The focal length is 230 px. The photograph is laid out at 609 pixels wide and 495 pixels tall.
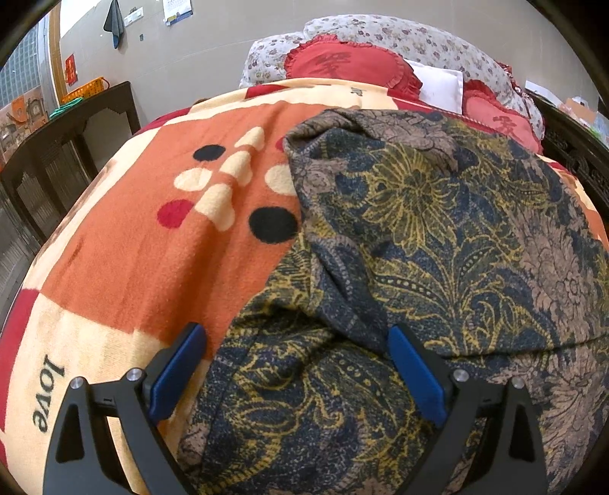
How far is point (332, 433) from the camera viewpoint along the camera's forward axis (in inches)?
2.89

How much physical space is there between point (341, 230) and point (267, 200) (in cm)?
6.5

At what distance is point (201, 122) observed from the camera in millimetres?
239

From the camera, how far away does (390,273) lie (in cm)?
12.1

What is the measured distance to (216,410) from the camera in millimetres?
81

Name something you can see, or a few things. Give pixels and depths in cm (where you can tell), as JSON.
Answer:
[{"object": "floral bolster", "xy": [419, 38]}, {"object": "dark garment", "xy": [438, 235], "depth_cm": 13.5}, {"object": "dark wooden table", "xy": [56, 152]}]

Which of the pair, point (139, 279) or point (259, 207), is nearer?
point (139, 279)

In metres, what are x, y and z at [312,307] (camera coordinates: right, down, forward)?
(0.008, 0.022, 0.101)

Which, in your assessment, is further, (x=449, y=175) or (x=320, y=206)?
(x=449, y=175)

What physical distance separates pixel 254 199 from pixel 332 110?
12.1cm

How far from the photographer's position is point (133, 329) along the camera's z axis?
0.330 ft

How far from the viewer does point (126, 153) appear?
0.238 m

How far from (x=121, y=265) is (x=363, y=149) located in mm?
191

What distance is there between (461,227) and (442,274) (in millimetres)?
53

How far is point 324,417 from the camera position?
79 mm

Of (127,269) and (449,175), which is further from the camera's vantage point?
(449,175)

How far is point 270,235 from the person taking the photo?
0.477ft

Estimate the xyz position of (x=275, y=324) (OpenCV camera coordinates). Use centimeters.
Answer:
(-0.9, 3.1, 10.6)
